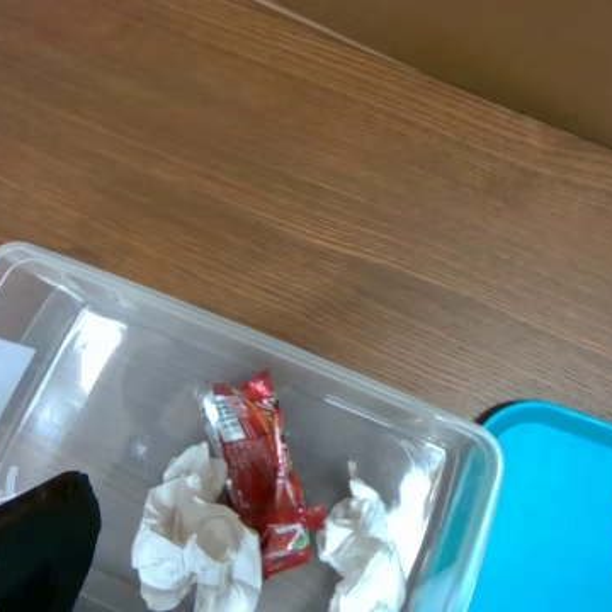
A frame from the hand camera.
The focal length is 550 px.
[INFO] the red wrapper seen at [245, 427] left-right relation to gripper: Left
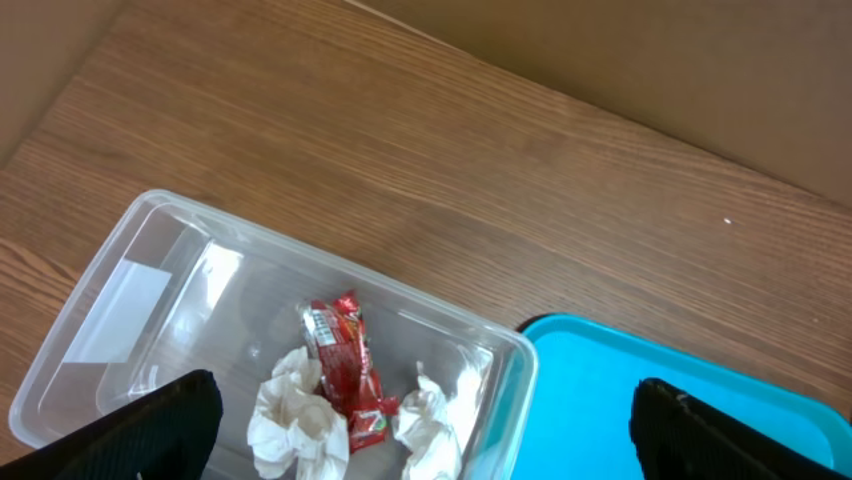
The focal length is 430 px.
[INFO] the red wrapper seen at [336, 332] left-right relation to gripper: Left
